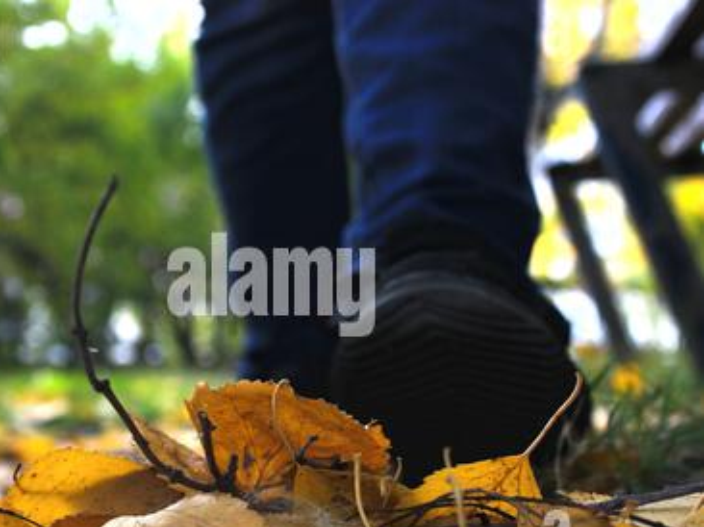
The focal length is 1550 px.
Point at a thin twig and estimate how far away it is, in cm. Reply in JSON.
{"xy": [89, 354], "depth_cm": 49.5}
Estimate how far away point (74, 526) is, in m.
0.518
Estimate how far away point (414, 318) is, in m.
0.625
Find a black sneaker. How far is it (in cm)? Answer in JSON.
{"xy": [456, 362], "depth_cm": 62.4}
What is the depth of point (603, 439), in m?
0.731
